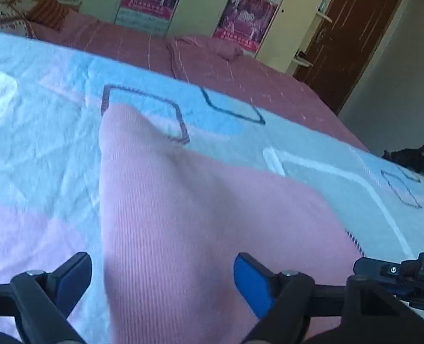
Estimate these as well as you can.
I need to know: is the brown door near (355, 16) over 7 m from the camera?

No.

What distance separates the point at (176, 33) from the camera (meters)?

About 2.254 m.

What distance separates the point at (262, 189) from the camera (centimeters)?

About 29.0 cm.

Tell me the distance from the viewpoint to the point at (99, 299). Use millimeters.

About 169 mm.

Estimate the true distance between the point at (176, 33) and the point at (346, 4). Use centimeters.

About 188.0 cm.

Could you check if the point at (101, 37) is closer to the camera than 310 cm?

Yes.

